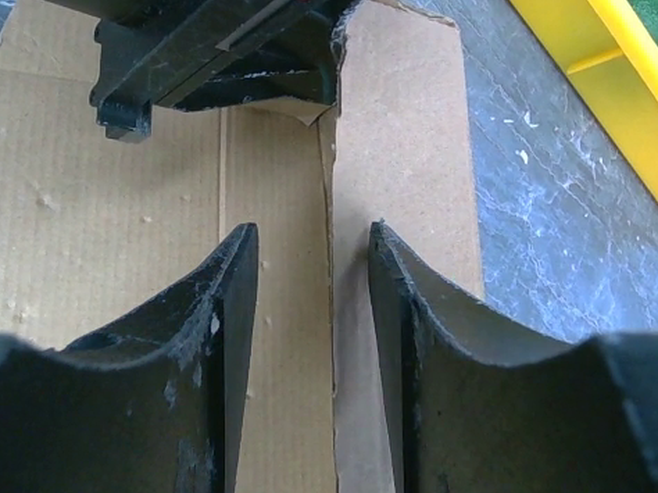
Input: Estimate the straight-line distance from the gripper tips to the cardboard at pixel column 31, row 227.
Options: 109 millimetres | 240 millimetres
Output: 109 millimetres
